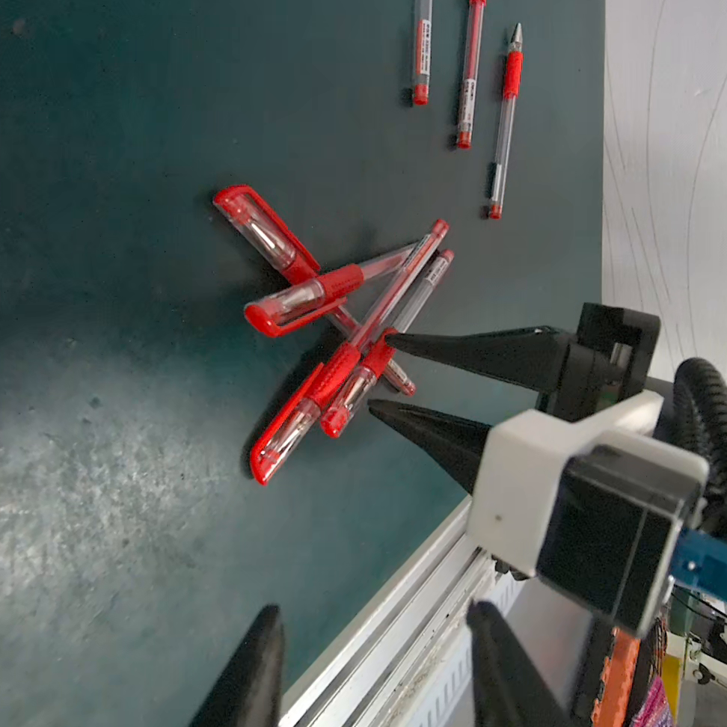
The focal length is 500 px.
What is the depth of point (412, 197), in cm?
27.9
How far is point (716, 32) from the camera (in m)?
0.564
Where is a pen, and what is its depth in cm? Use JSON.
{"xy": [515, 45], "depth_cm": 36.4}
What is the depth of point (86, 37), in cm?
14.0
